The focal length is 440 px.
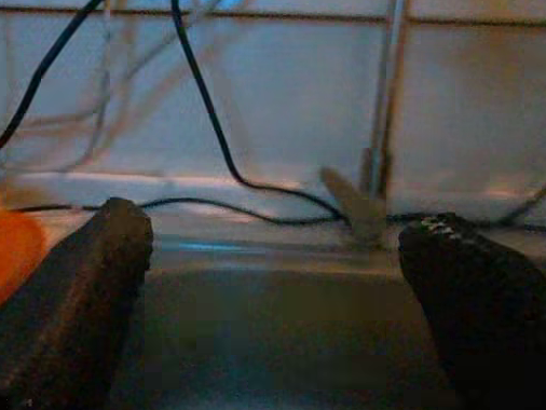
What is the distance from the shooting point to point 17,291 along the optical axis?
0.207 ft

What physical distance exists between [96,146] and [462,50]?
0.360 meters

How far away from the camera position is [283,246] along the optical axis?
1.316 feet

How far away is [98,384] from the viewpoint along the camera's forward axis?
68 mm

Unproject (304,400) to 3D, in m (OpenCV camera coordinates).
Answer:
(0.029, 0.181, 0.404)

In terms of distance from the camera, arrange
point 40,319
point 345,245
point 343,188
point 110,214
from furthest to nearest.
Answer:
point 345,245 > point 343,188 > point 110,214 > point 40,319

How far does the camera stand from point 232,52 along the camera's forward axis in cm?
38.2

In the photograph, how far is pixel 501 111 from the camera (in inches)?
16.13

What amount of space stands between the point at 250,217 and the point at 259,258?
0.067 meters

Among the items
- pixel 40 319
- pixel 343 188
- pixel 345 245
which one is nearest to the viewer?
pixel 40 319

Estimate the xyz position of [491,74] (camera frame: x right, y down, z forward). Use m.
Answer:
(0.198, -0.118, 0.396)

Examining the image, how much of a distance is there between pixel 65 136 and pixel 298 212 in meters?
0.248

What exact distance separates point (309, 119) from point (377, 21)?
0.102 metres

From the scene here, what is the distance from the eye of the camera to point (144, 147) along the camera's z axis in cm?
42.8

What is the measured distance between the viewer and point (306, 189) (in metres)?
0.432

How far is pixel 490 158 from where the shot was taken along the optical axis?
1.412 feet

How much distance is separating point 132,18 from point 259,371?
0.338m

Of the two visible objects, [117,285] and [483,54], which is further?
[483,54]

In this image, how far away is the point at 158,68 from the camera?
387 mm

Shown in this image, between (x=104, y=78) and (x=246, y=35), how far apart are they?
13.8cm

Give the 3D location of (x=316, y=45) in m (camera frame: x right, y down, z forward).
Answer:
(0.038, -0.142, 0.380)

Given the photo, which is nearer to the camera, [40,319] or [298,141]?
[40,319]
